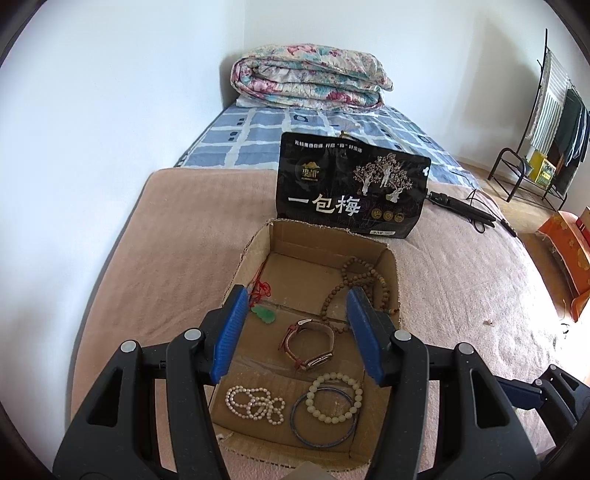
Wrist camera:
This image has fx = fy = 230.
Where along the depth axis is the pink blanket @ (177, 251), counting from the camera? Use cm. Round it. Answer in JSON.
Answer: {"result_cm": 31}
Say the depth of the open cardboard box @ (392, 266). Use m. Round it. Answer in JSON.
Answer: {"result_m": 0.26}
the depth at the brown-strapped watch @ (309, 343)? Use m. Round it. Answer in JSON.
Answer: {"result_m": 0.24}
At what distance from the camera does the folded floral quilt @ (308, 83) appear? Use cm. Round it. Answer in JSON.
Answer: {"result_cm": 87}
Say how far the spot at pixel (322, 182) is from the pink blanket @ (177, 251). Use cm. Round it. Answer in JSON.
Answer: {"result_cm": 24}
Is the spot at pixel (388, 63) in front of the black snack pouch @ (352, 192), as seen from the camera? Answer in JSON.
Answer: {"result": false}
